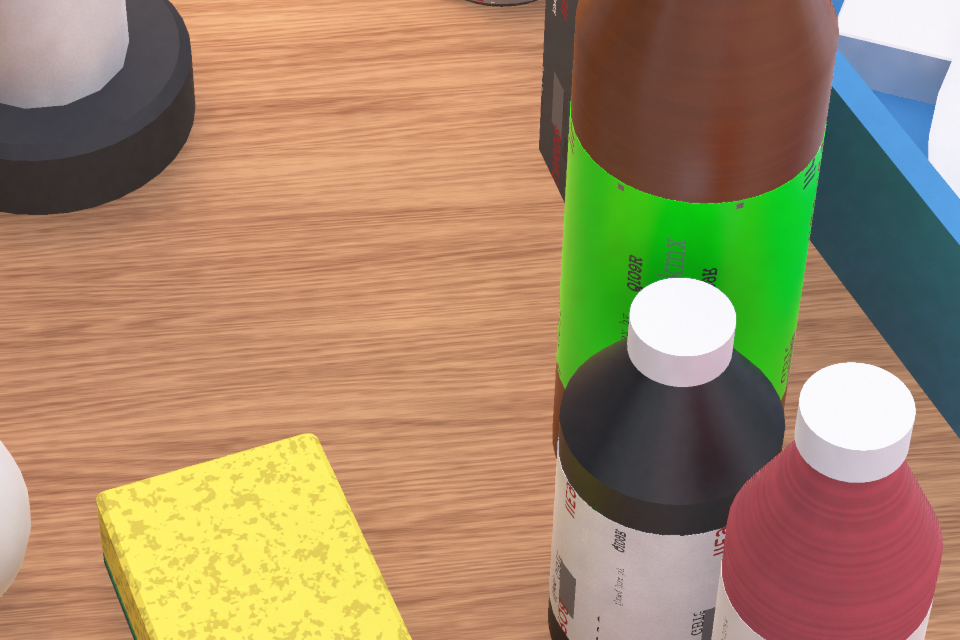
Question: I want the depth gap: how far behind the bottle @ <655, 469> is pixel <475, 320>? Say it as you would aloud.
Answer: Eighteen centimetres

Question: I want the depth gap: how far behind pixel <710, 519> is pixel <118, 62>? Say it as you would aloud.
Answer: Twenty centimetres

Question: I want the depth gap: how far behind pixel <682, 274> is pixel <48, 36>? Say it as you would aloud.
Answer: Fourteen centimetres

